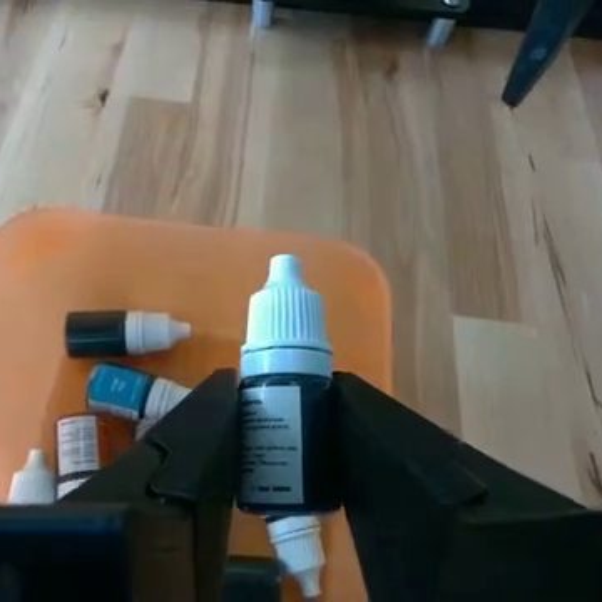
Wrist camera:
Operator check: the tray @ (39,318) left or right of TCP?
Answer:
left
What translation, sideways and vertical only, points the jaws at the white cap @ (286,318)? Round it. Don't use digits.
Answer:
left zero centimetres and up two centimetres
How far in front of the end effector tip, along its axis, is the tray @ (39,318)? Round it. Don't use digits.
Answer:
twelve centimetres
In this picture, how far from the camera is the white cap @ (286,318)? Round it. Don't use digits.
Answer:
ten centimetres
